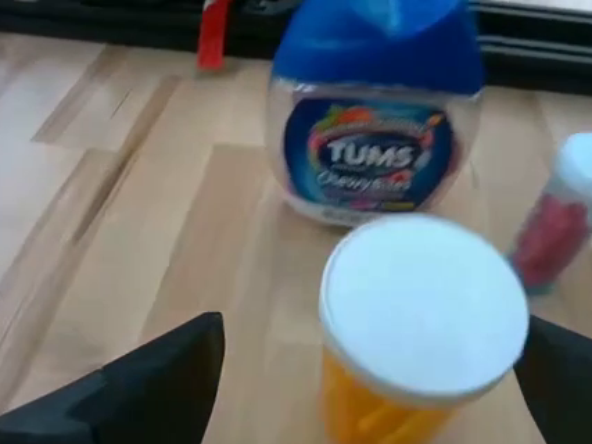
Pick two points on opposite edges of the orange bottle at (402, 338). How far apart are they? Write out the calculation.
Real size ≈ 4.2 cm
Endpoints: (324, 340), (526, 337)
Size in the image = √((526 − 324)² + (340 − 337)²) = 202 px
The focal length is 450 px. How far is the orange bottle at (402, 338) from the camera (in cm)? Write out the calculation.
Distance from the camera = focal length × real size / size in the image = 450 × 4.2 / 202 = 9.4 cm
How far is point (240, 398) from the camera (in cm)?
14.4
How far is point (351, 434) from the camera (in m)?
0.124
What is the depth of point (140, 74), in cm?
25.3
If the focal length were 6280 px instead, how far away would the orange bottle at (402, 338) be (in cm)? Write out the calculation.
Distance from the camera = focal length × real size / size in the image = 6280 × 4.2 / 202 = 130.6 cm
